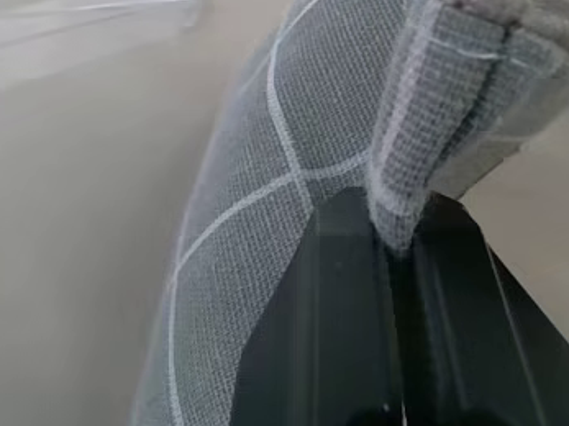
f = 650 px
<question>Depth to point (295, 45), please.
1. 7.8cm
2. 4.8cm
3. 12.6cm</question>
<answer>3.</answer>
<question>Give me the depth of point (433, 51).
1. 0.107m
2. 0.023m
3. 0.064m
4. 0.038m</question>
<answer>3.</answer>
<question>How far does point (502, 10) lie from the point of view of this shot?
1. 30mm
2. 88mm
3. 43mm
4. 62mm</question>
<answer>4.</answer>
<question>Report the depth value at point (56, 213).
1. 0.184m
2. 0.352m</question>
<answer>1.</answer>
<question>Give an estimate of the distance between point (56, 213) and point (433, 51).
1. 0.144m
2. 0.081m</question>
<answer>1.</answer>
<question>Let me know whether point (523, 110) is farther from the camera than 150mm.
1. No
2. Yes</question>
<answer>1.</answer>
